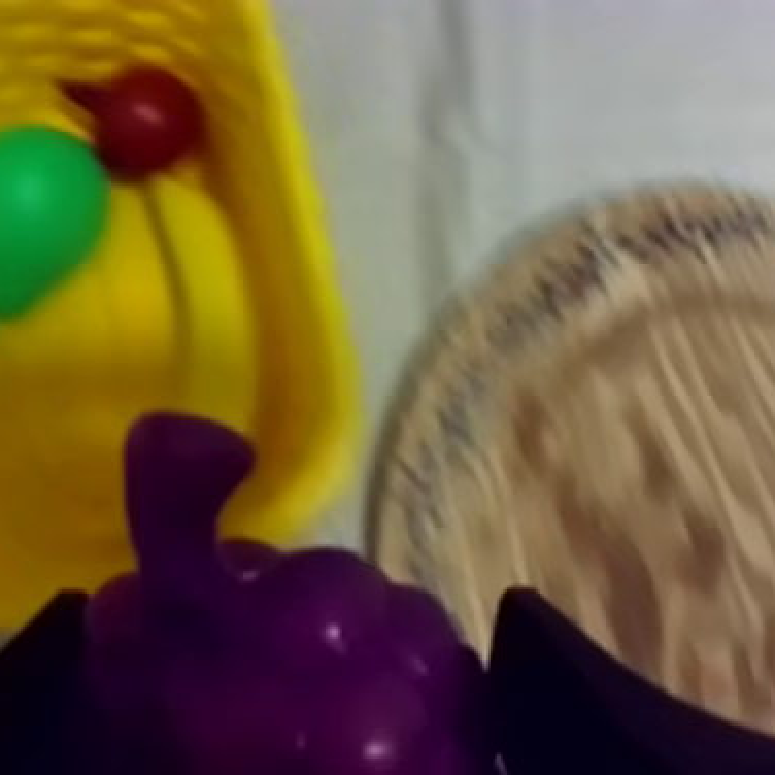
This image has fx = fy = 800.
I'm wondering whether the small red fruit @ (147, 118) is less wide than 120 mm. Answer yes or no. yes
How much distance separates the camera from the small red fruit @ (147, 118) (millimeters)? 334
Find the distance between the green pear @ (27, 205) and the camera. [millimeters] 319
